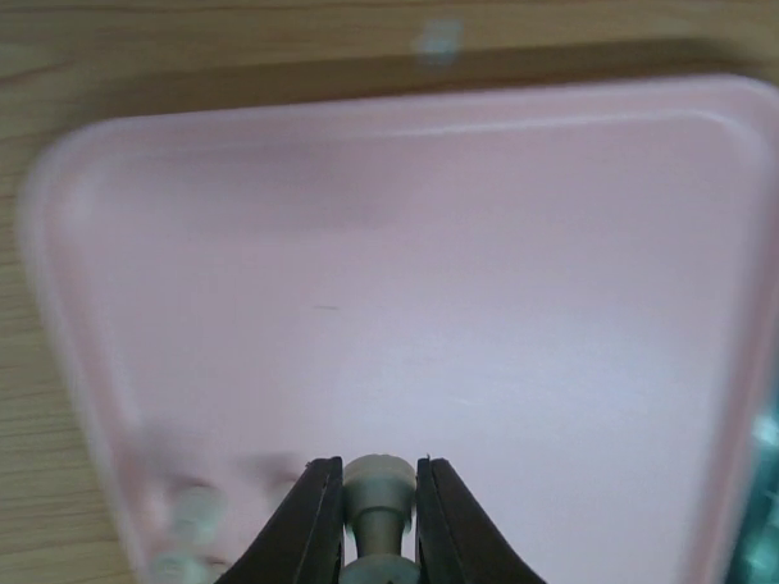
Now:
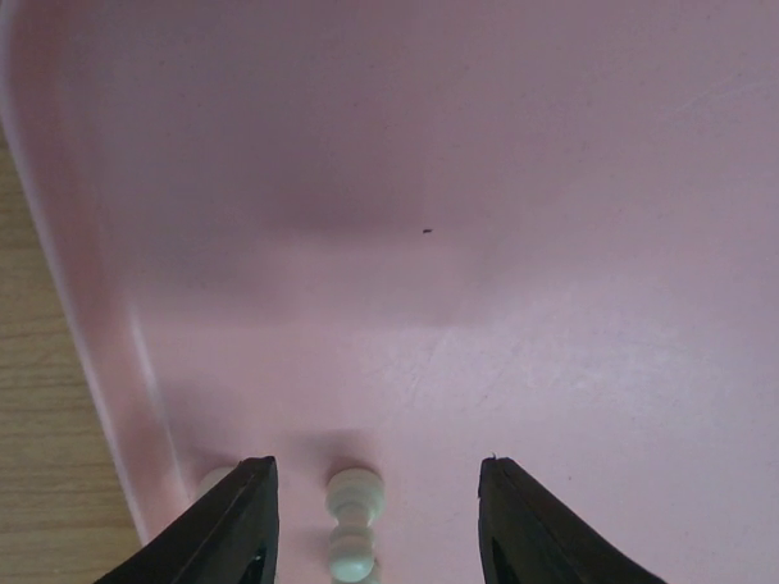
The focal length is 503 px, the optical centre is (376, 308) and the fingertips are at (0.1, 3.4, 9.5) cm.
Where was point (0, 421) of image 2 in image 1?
[14, 462]
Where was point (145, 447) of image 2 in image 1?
[129, 474]
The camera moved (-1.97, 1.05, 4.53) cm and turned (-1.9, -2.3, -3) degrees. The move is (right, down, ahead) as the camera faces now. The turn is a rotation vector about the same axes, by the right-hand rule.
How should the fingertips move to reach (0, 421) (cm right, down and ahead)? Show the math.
Same point in image 1: (14, 462)
Lens distortion: small
With the camera's turn undone = (14, 462) rotated by (1.9, 2.3, 3) degrees = (40, 422)
Shift in x = 40 − 0 = 40 px
Pixels from centre = 40 − 376 = -336 px
Depth = (focal length × move right − pixels from centre × move ahead) / shift = (503 × (-1.97) − (-336) × 4.53) / 40 = (-990.91 − (-1522.08)) / 40 = 531.17 / 40 = 13.3 cm
Right of the camera = (x − centre x) × depth / focal length = (0 − 376) × 13.3 / 503 = -9.9 cm
Down from the camera = (y − centre y) × depth / focal length = (421 − 308) × 13.3 / 503 = 3.0 cm
Offset = (right, down, depth) − fingertips = (-9.9, 3.0, 13.3) − (0.1, 3.4, 9.5) = (-10.0, -0.4, 3.8) cm
Between the fingers? no
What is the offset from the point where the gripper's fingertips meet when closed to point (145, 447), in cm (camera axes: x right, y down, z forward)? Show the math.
Same point in image 1: (129, 474)
Lens distortion: small
With the camera's turn undone = (129, 474) rotated by (1.9, 2.3, 3) degrees = (148, 441)
Shift in y = 441 − 447 = -6 px, too small to triangulate
Estimated depth ≈ 13.1 cm
Right of the camera = (x − centre x) × depth / focal length = (145 − 376) × 13.1 / 503 = -6.0 cm
Down from the camera = (y − centre y) × depth / focal length = (447 − 308) × 13.1 / 503 = 3.6 cm
Offset = (right, down, depth) − fingertips = (-6.0, 3.6, 13.1) − (0.1, 3.4, 9.5) = (-6.1, 0.2, 3.6) cm
Between the fingers? no
